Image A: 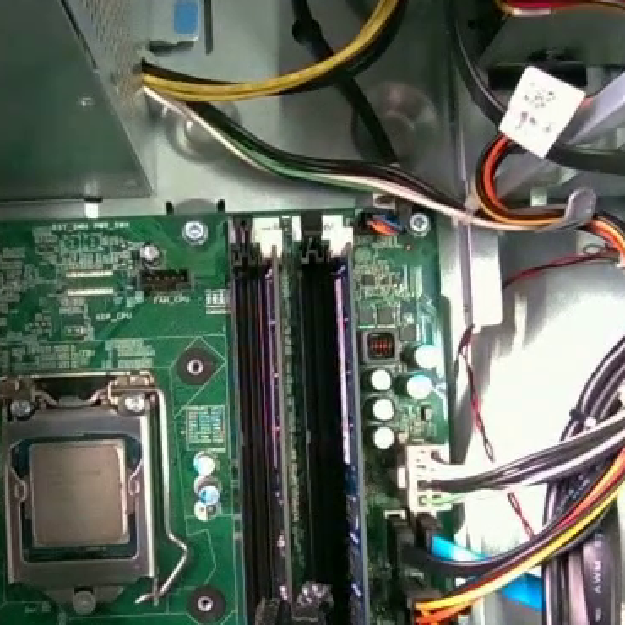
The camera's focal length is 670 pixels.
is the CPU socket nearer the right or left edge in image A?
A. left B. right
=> A. left
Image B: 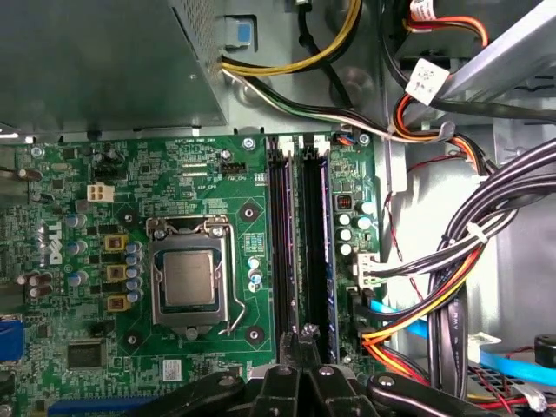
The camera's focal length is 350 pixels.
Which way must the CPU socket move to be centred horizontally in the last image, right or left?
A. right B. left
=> A. right
